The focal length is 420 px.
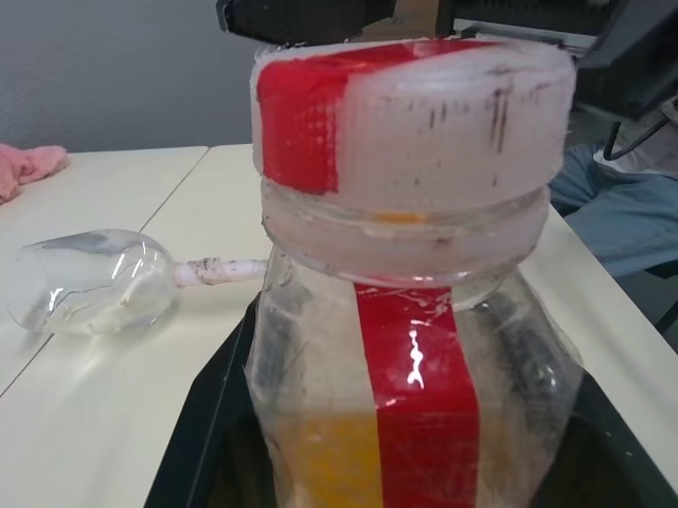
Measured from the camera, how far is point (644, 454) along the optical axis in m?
0.060

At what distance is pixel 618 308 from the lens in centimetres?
26.9

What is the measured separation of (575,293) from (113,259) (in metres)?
0.311

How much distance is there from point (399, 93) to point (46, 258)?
0.304 m

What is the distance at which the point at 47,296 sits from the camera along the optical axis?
269 mm

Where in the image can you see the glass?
(89, 284)

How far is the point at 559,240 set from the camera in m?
0.337

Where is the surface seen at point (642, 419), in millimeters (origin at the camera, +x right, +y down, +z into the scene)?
(147, 79, 203)

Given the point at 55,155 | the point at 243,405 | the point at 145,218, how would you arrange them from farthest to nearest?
the point at 55,155
the point at 145,218
the point at 243,405

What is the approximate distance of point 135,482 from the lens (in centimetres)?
19.3

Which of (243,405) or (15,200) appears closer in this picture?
(243,405)

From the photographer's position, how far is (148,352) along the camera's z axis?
10.35 inches

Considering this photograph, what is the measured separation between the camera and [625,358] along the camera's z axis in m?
0.235

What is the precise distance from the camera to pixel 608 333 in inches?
9.89

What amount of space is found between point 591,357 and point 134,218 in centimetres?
42.2

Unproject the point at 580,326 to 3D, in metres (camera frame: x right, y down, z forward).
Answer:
(0.148, 0.043, 0.258)

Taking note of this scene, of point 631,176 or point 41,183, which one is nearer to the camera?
point 41,183

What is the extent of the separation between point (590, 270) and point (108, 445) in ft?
1.067
